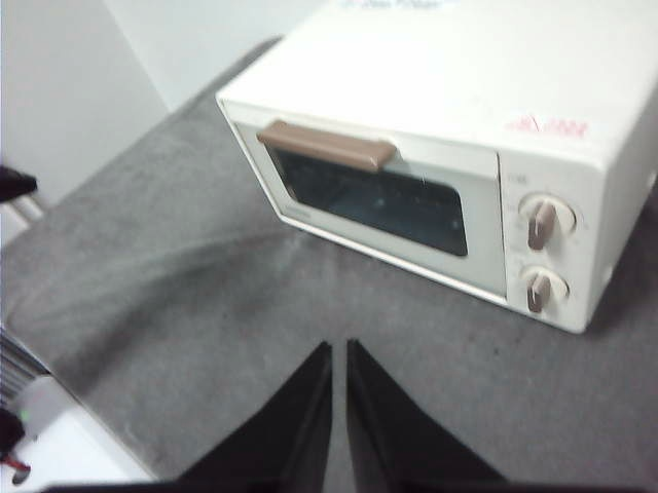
**Question:** Measure how much further back the spot at pixel (149, 233) is relative to the oven seen at (432, 154). (Unit: centimetres)
**Answer:** 34.8 cm.

**Question:** Measure how much further back the spot at pixel (139, 341) is relative to the spot at pixel (559, 128). (Unit: centimetres)
**Answer:** 25.7 cm.

**Question:** Measure how much further back the spot at pixel (218, 173) is relative to the spot at pixel (387, 332). (Unit: centimetres)
**Answer:** 28.2 cm.

